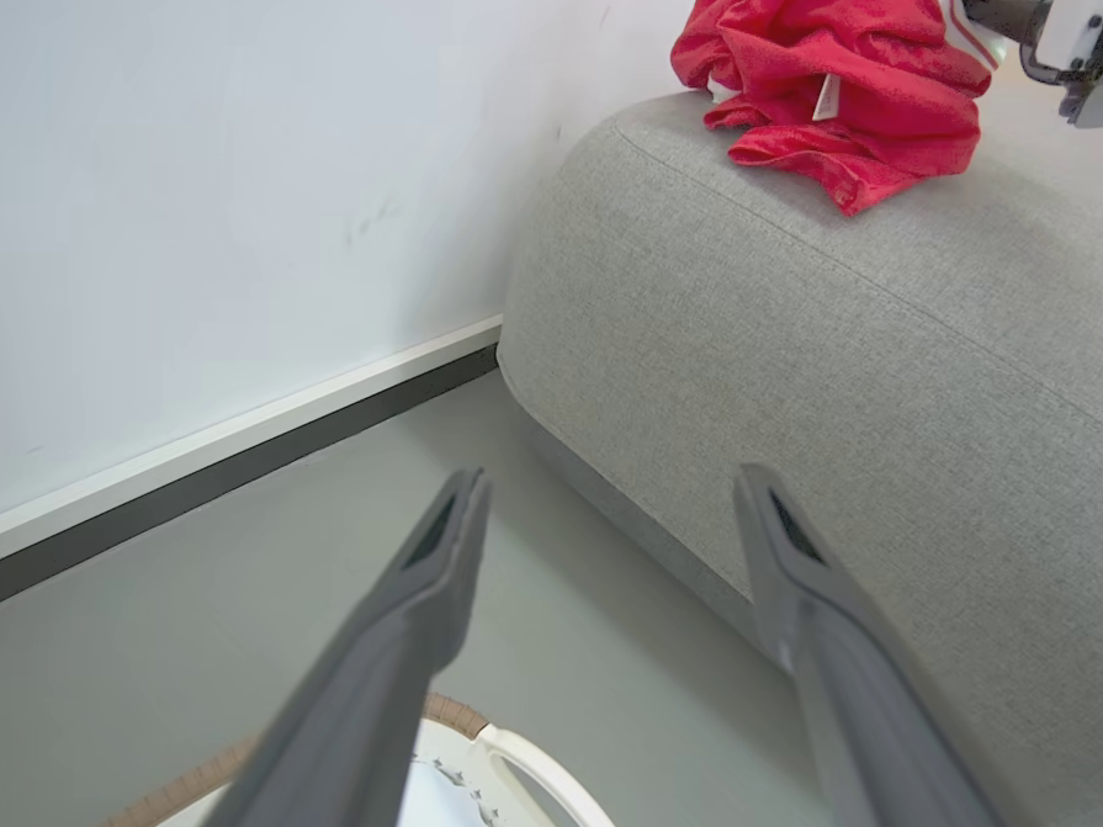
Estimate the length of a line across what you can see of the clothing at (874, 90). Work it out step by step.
True span ≈ 15.7 cm
Opposite edges: (722, 90), (984, 90)
Apparent span = 984 - 722 = 262 px
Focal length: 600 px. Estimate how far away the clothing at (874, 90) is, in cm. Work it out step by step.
Depth = focal length · true span / apparent span = 600 · 15.7 / 262 = 36.0 cm
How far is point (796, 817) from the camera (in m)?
0.44
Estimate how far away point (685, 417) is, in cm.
39.3
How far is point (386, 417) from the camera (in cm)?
59.5
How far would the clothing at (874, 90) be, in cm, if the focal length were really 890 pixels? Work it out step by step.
Depth = focal length · true span / apparent span = 890 · 15.7 / 262 = 53.3 cm
